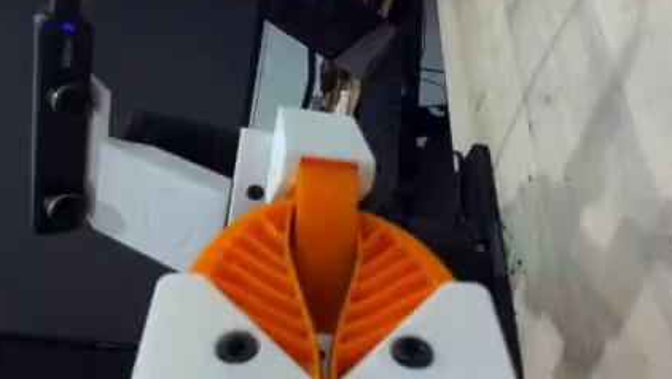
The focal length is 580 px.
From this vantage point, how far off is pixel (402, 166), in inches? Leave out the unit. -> 28.2
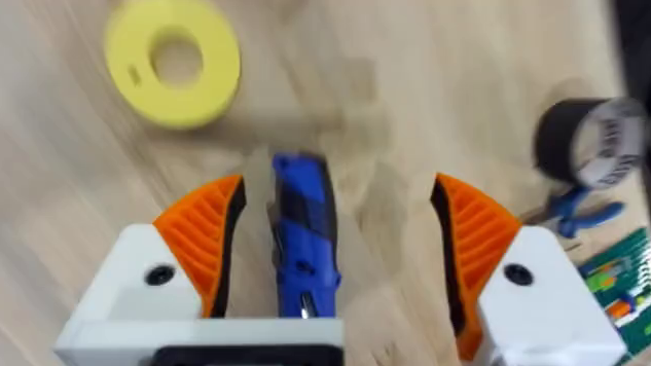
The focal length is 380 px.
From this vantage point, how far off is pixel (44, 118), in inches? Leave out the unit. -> 10.6
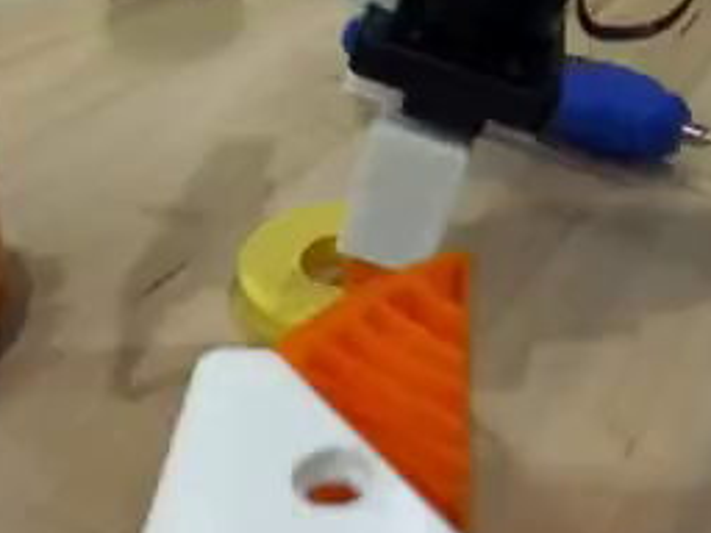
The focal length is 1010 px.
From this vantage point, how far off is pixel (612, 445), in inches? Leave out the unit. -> 14.5
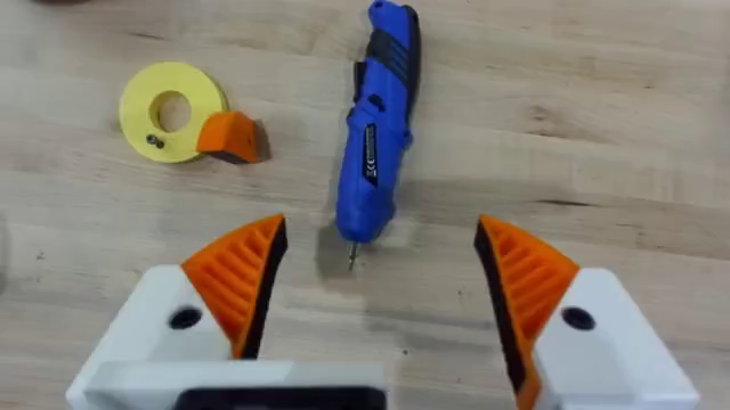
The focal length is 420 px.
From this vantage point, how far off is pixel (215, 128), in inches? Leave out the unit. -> 12.0
